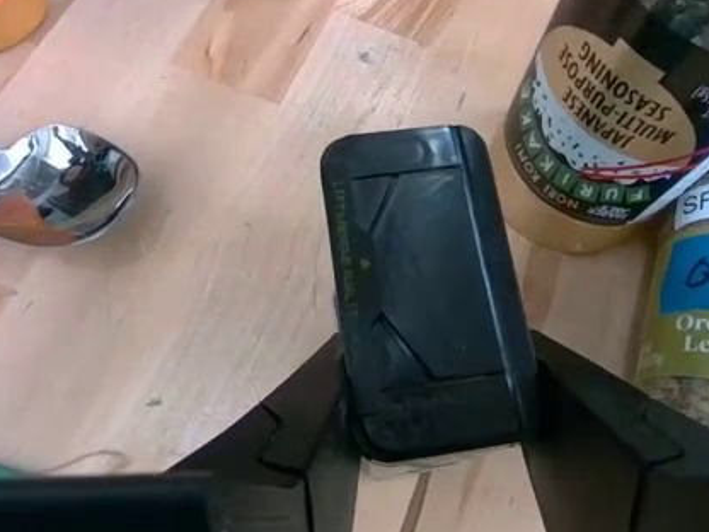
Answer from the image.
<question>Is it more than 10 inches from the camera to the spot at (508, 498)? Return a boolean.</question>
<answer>False</answer>
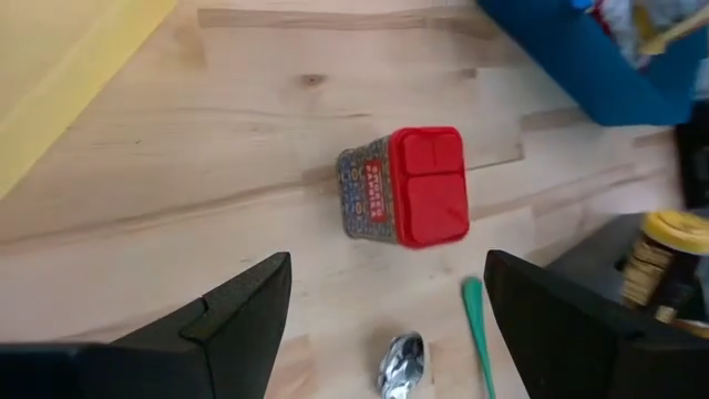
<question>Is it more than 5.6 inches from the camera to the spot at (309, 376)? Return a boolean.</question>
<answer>True</answer>
